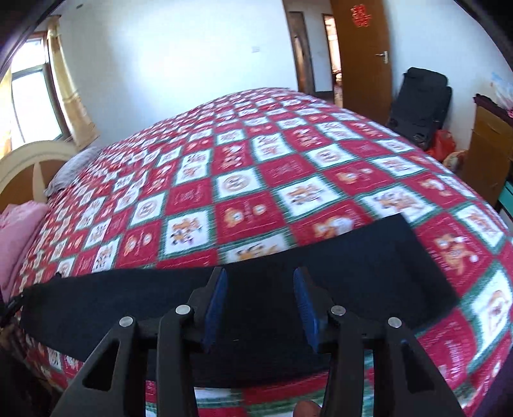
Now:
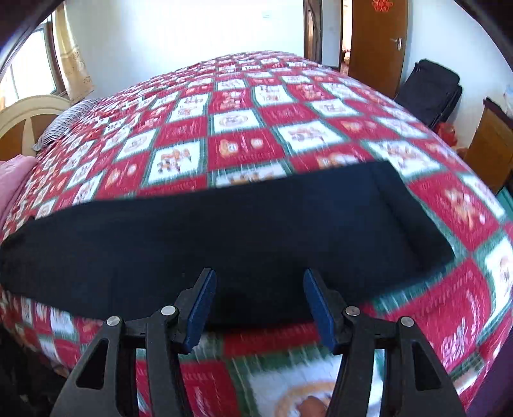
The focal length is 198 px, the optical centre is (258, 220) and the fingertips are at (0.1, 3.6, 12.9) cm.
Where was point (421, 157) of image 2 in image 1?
[415, 201]
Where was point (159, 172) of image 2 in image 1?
[173, 244]
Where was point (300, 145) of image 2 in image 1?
[299, 209]
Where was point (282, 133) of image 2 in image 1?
[283, 196]
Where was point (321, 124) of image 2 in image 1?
[318, 179]
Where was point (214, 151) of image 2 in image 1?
[221, 222]
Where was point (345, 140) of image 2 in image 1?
[341, 198]
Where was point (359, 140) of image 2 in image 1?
[355, 195]
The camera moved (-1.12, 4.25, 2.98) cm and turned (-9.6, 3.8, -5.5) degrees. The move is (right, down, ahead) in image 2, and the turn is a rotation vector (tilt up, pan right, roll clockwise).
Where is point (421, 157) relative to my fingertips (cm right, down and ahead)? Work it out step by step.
In image 1: (415, 201)
Lens distortion: too large to triangulate
Estimated depth: about 18.1 cm
Right of the camera: about 21.2 cm
Down from the camera: about -8.3 cm
Offset = (right, down, depth) - fingertips = (21.2, -8.3, 18.1) - (0.1, 3.6, 12.9) = (21.1, -11.9, 5.2) cm
Between the fingers? no
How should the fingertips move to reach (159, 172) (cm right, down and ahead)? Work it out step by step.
In image 1: (173, 244)
Lens distortion: too large to triangulate
Estimated depth: about 23.9 cm
Right of the camera: about -13.5 cm
Down from the camera: about -6.6 cm
Offset = (right, down, depth) - fingertips = (-13.5, -6.6, 23.9) - (0.1, 3.6, 12.9) = (-13.6, -10.2, 11.0) cm
Between the fingers? no
